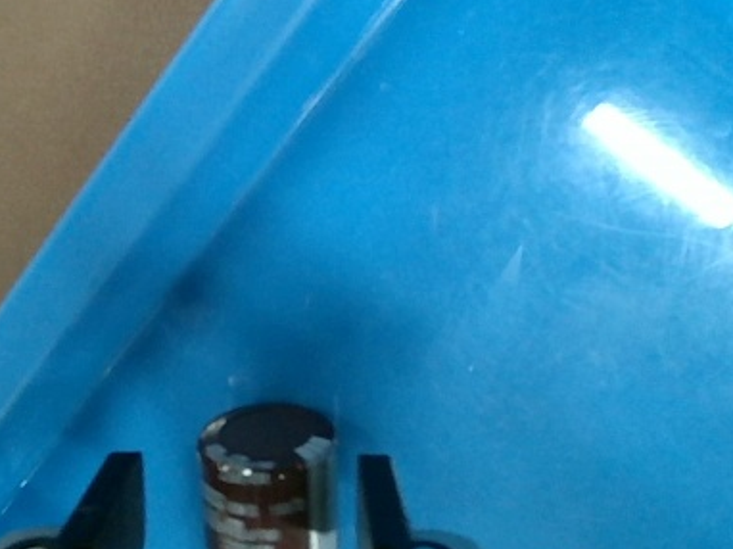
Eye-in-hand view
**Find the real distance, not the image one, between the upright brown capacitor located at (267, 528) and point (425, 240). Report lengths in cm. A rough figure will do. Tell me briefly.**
Close to 7 cm.

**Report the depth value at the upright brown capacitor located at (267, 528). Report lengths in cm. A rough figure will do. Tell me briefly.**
About 15 cm from the camera.

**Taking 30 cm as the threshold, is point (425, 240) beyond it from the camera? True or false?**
false

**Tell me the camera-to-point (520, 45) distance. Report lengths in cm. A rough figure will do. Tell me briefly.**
15 cm, roughly.

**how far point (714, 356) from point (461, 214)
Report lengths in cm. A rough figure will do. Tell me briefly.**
Approximately 6 cm.

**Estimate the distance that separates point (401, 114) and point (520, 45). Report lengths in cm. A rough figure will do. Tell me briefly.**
approx 3 cm

